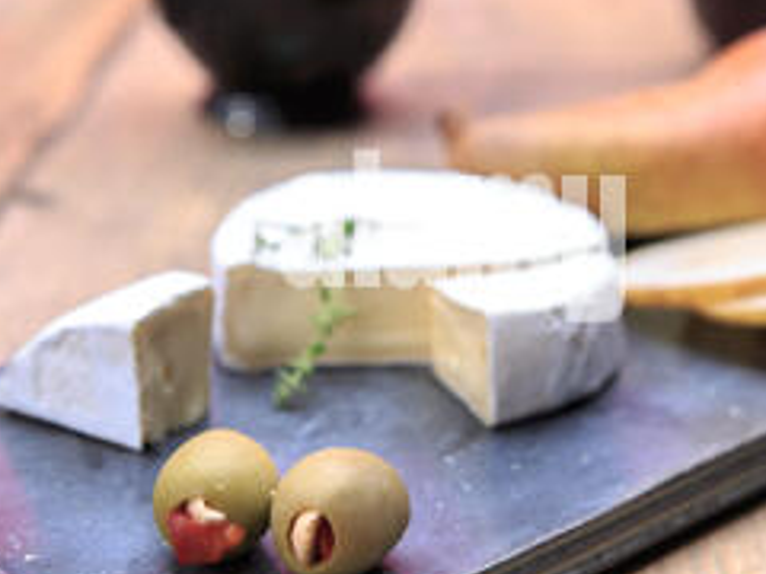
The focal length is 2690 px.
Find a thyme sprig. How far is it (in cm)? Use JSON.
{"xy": [320, 317], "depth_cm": 66.0}
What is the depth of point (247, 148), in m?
0.88
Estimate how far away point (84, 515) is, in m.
0.59
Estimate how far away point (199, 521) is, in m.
0.56
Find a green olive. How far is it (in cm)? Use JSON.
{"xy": [339, 515], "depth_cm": 55.3}
